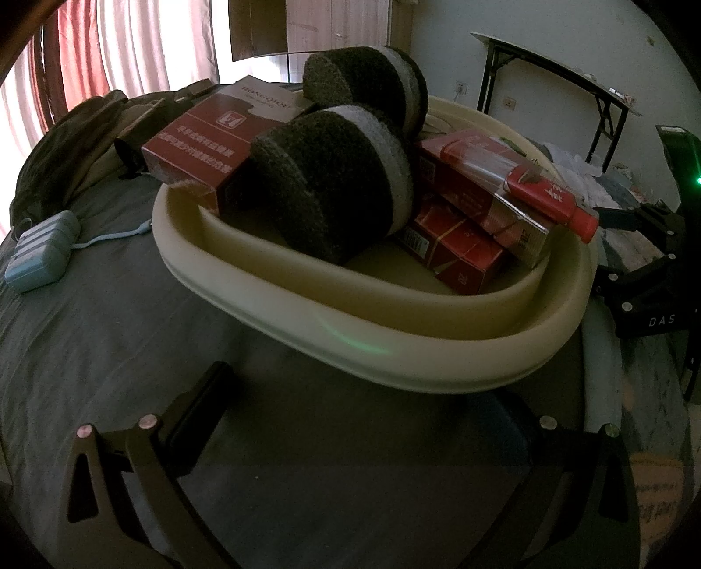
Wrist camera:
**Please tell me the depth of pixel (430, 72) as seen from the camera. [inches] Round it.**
57

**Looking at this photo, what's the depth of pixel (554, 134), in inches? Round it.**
50

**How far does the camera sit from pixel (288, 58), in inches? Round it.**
53

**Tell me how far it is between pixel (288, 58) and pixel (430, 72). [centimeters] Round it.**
103

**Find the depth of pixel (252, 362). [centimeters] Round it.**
11

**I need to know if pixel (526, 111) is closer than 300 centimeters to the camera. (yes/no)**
Yes

